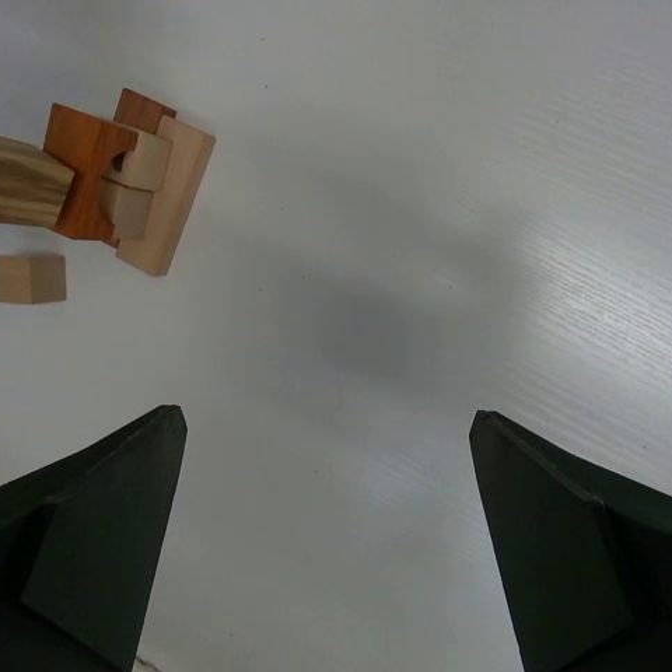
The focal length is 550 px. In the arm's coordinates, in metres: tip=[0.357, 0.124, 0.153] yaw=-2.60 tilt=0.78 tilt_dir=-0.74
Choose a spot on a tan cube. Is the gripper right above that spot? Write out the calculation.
Tan cube: pixel (25, 279)
Spot straight below the gripper: (409, 347)
Gap right in the image ≈ -0.231 m
Gap up in the image ≈ 0.041 m
Image right, in the arm's axes = (cos(yaw), sin(yaw)) = (cos(-2.60), sin(-2.60)) = (-0.857, -0.516)
Image up, in the arm's axes = (-sin(yaw), cos(yaw)) = (0.516, -0.857)
Move = gap right × image right + gap up × image up = -0.231 × (-0.857, -0.516) + 0.041 × (0.516, -0.857) = (0.219, 0.084) m
Target = tip + move = (0.357, 0.124) + (0.219, 0.084) = (0.576, 0.208) m
Distance to move = √(0.219² + 0.084²) = 0.235 m
Lined up (within 0.02 m)? 0.235 ≥ 0.02, so no
